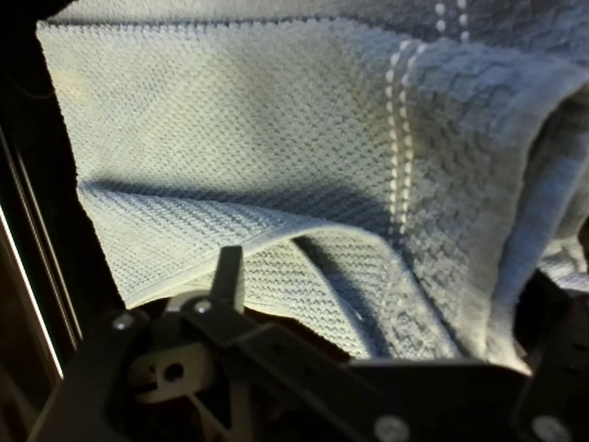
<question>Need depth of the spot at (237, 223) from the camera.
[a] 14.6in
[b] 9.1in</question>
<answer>[b]</answer>
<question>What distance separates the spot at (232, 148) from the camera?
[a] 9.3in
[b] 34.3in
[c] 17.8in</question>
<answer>[a]</answer>
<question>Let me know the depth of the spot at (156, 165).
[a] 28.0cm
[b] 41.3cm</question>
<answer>[a]</answer>
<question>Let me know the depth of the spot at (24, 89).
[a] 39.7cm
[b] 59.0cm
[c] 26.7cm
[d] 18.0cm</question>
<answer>[a]</answer>
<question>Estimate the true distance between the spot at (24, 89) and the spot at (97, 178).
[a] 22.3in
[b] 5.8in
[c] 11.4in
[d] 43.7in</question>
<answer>[b]</answer>
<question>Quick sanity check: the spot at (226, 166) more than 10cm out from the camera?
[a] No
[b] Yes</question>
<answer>[b]</answer>
